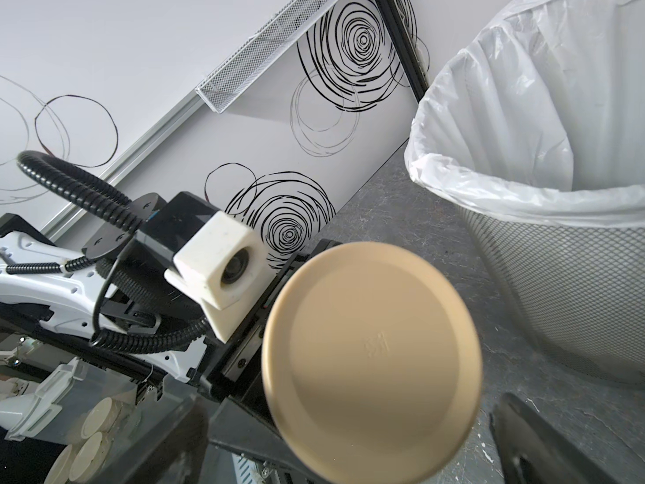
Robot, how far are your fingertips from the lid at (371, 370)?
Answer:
12 mm
